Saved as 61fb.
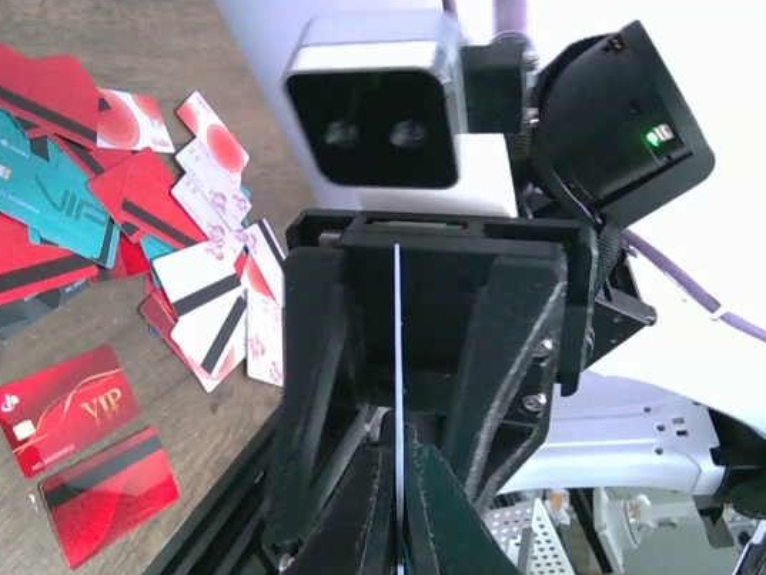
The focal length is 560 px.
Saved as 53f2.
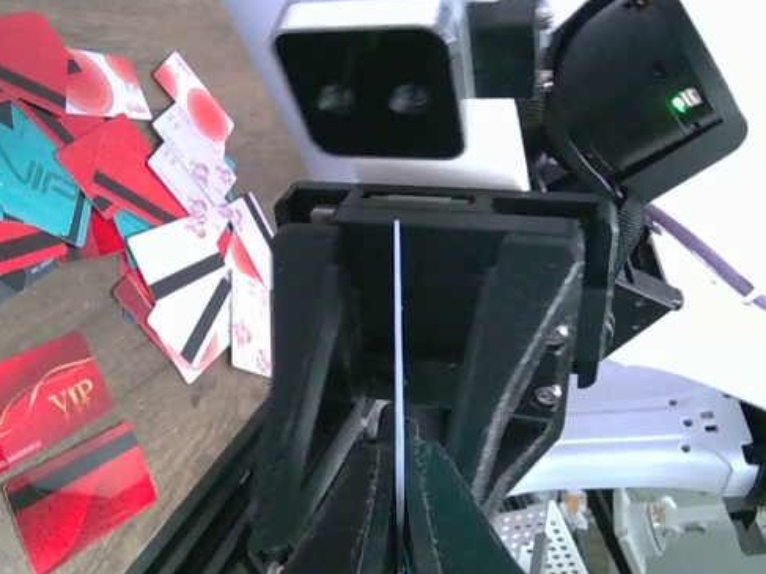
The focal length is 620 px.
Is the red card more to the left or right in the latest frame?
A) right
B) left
B
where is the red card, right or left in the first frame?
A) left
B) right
A
